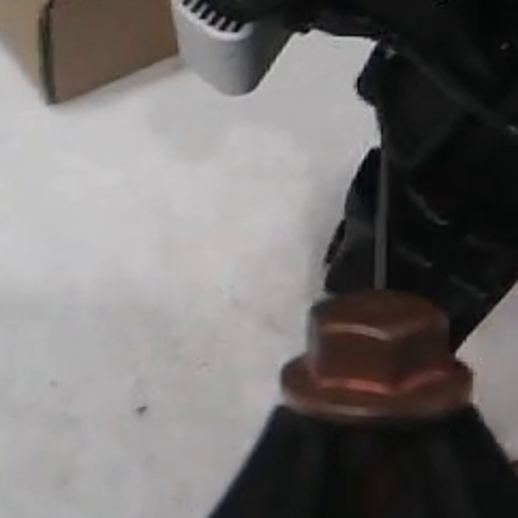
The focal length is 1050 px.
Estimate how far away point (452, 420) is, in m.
0.109
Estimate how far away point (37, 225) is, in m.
0.350
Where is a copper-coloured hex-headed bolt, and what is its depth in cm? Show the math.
Location: (375, 360)
Opposite edges: (298, 356), (454, 356)
Span in the image = 454 - 298 = 156 px
Actual span ≈ 1.7 cm
Depth = focal length * actual span / span in the image = 1050 * 1.7 / 156 = 11.4 cm
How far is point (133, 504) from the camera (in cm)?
30.2
